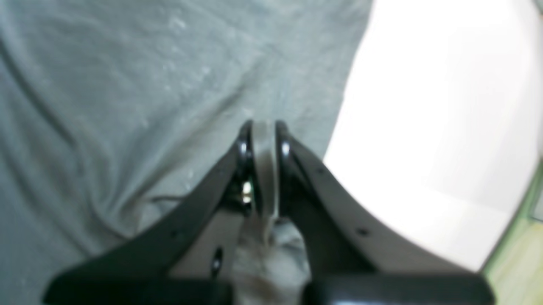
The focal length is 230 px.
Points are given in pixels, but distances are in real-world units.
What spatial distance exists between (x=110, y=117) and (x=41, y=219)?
3.14 inches

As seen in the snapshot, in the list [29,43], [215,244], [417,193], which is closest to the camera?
[215,244]

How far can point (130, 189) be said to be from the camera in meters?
0.166

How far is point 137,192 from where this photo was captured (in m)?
0.169

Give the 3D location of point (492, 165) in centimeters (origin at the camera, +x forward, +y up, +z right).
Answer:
(31.5, -1.7, 30.2)

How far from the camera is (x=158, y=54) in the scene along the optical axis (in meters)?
0.170

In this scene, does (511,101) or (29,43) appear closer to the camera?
(29,43)

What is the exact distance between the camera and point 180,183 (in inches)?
7.05

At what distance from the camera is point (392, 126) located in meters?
0.242

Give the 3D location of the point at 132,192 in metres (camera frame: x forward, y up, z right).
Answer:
(0.167, -0.028, -0.100)

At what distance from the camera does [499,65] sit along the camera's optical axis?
295 mm

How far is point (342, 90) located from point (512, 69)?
278 mm

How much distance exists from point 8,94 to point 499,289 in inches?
24.27

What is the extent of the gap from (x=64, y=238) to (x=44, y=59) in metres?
0.118

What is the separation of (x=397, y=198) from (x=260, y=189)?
0.219 metres

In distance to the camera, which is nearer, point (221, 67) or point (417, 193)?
point (221, 67)

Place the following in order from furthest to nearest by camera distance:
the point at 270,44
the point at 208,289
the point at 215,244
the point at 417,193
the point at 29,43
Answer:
the point at 417,193
the point at 270,44
the point at 29,43
the point at 215,244
the point at 208,289

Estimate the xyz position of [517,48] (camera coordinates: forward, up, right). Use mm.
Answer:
(305, 141, 329)

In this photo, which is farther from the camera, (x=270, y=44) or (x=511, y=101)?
(x=511, y=101)

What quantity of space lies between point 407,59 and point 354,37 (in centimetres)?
6.9

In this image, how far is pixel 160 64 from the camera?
0.560ft

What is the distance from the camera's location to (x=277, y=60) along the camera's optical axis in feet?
0.650

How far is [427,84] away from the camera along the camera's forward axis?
0.829ft
